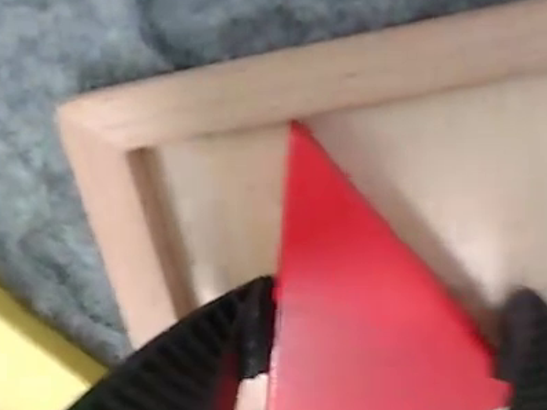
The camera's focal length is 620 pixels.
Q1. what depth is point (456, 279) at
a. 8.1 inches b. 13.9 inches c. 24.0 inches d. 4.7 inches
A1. d

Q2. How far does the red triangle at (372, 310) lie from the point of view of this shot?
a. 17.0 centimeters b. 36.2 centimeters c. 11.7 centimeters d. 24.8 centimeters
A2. c

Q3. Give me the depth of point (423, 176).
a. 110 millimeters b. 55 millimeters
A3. a

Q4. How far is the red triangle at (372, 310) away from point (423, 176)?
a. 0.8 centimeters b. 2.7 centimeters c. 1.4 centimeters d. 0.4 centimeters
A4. b

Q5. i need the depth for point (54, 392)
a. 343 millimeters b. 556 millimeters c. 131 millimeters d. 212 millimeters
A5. c

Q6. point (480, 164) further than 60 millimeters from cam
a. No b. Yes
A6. b

